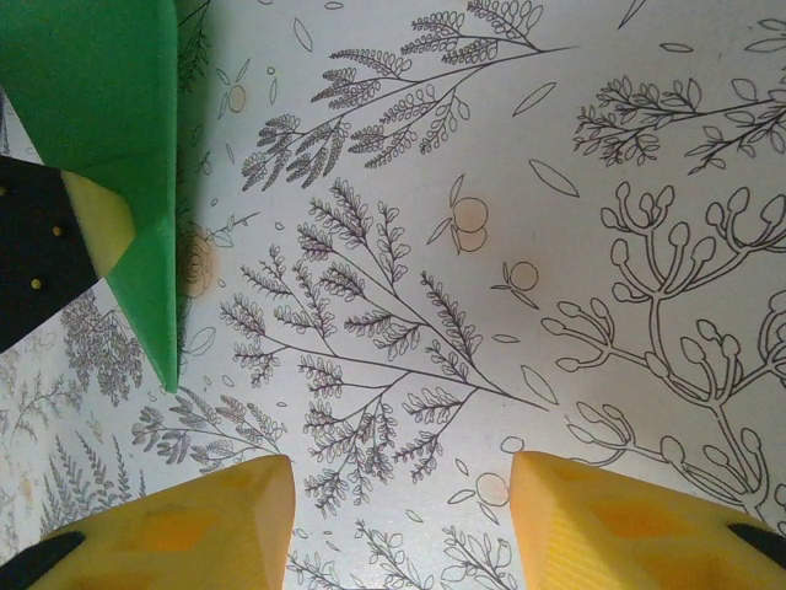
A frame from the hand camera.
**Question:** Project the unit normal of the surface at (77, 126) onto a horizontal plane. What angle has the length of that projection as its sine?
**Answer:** 25 degrees.

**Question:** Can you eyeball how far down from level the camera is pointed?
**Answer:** 55 degrees.

